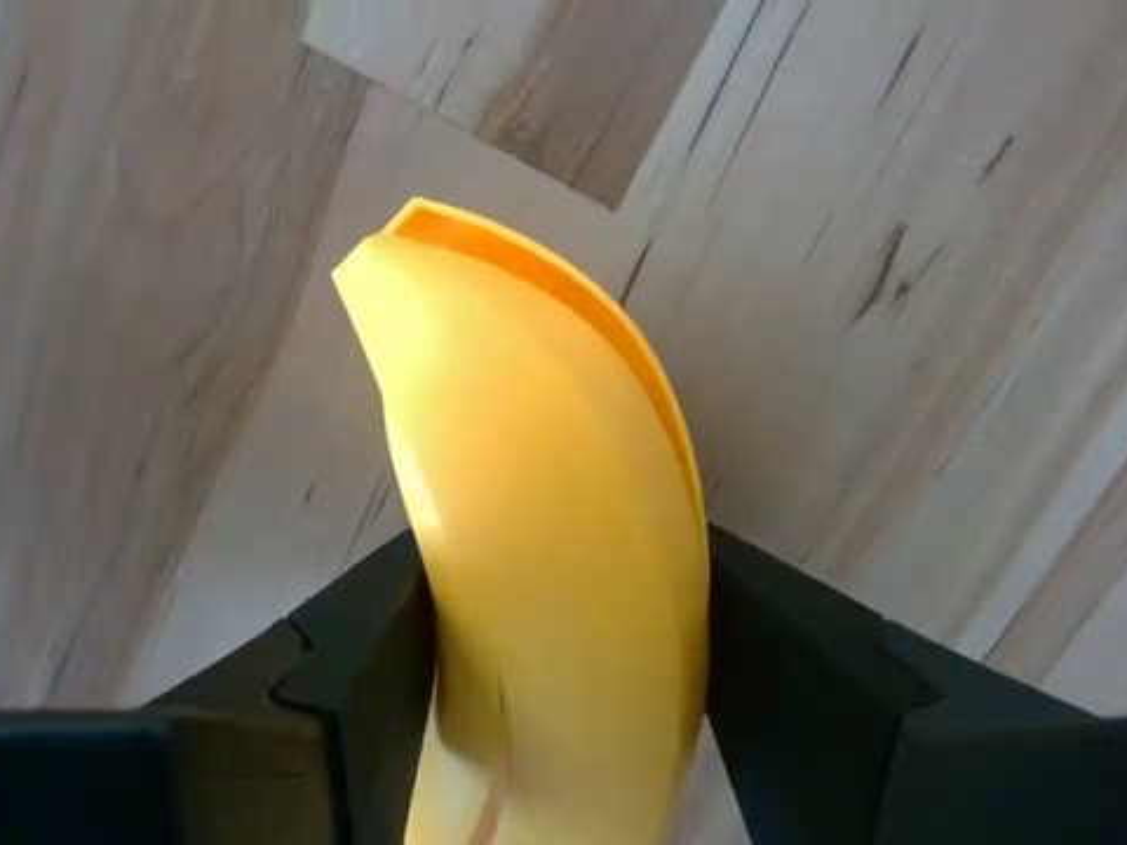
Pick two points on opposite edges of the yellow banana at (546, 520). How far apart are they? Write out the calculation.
Actual size ~ 3.2 cm
Edge pixels: (416, 537), (700, 501)
Size in pixels = sqrt((700 - 416)**2 + (537 - 501)**2) = 286 px
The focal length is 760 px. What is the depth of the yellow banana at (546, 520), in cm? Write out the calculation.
Distance = focal length * actual size / size in pixels = 760 * 3.2 / 286 = 8.5 cm
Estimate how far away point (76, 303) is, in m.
0.096
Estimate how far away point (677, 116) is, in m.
0.095
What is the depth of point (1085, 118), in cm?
9.9
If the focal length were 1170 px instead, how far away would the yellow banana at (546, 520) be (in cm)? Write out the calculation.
Distance = focal length * actual size / size in pixels = 1170 * 3.2 / 286 = 13.1 cm
